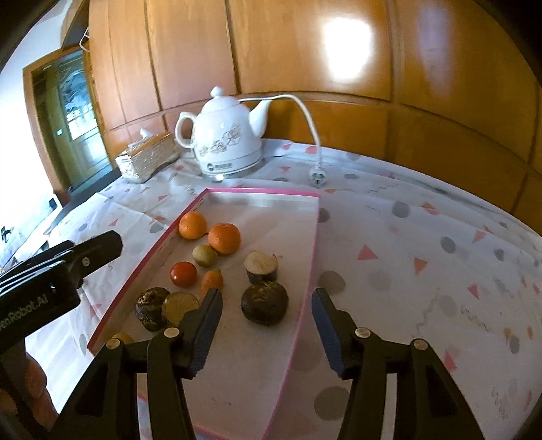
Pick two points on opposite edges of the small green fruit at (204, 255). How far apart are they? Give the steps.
Actual size ≈ 3.0 cm
Opposite edges: (195, 246), (213, 265)
Size in pixels = √((213 - 195)² + (265 - 246)²) = 26 px
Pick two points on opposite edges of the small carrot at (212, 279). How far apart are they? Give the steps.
Actual size ≈ 2.4 cm
Opposite edges: (200, 283), (223, 277)
Size in pixels = √((223 - 200)² + (283 - 277)²) = 24 px
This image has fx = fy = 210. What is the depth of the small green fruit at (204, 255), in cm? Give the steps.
Depth = focal length · actual size / size in pixels = 210 · 3.0 / 26 = 24.2 cm
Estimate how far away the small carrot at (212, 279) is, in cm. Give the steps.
Depth = focal length · actual size / size in pixels = 210 · 2.4 / 24 = 21.0 cm
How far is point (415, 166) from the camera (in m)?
0.352
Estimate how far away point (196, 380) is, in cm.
14.0
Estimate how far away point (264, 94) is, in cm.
43.1
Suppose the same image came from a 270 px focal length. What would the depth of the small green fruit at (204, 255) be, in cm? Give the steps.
Depth = focal length · actual size / size in pixels = 270 · 3.0 / 26 = 31.2 cm
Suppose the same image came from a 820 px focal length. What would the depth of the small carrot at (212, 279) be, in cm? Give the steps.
Depth = focal length · actual size / size in pixels = 820 · 2.4 / 24 = 82.0 cm
